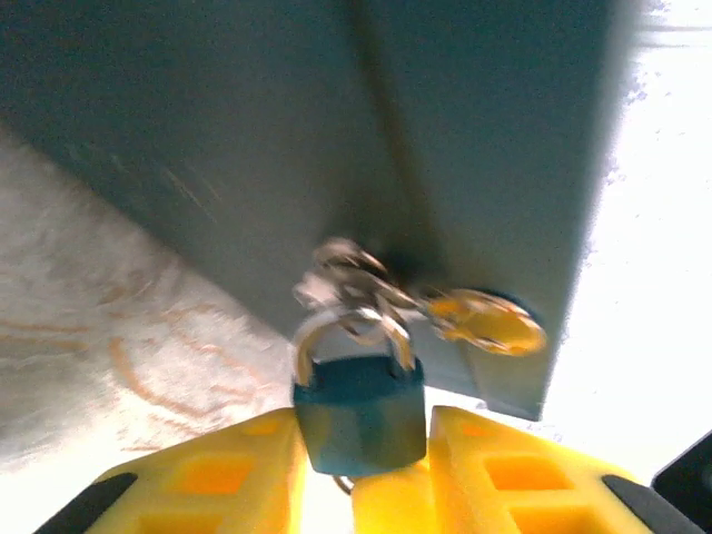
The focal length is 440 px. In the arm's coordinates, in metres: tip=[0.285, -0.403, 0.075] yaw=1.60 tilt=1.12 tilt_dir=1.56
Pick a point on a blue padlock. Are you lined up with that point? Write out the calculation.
Blue padlock: pixel (362, 412)
Spot straight below the gripper: (367, 431)
Gap right in the image ≈ -0.008 m
Gap up in the image ≈ 0.013 m
Image right, in the arm's axes = (cos(yaw), sin(yaw)) = (cos(1.60), sin(1.60)) = (-0.029, 1.000)
Image up, in the arm's axes = (-sin(yaw), cos(yaw)) = (-1.000, -0.029)
Move = gap right × image right + gap up × image up = -0.008 × (-0.029, 1.000) + 0.013 × (-1.000, -0.029) = (-0.013, -0.008) m
Target = tip + move = (0.285, -0.403) + (-0.013, -0.008) = (0.272, -0.411) m
Distance to move = √((-0.013)² + (-0.008)²) = 0.015 m
Lined up (within 0.02 m)? 0.015 < 0.02, so yes
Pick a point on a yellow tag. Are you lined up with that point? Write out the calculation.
Yellow tag: pixel (490, 320)
Spot straight below the gripper: (367, 431)
Gap right in the image ≈ 0.008 m
Gap up in the image ≈ 0.030 m
Image right, in the arm's axes = (cos(yaw), sin(yaw)) = (cos(1.60), sin(1.60)) = (-0.029, 1.000)
Image up, in the arm's axes = (-sin(yaw), cos(yaw)) = (-1.000, -0.029)
Move = gap right × image right + gap up × image up = 0.008 × (-0.029, 1.000) + 0.030 × (-1.000, -0.029) = (-0.030, 0.007) m
Target = tip + move = (0.285, -0.403) + (-0.030, 0.007) = (0.255, -0.396) m
Distance to move = √((-0.030)² + 0.007²) = 0.031 m
Lined up (within 0.02 m)? 0.031 ≥ 0.02, so no
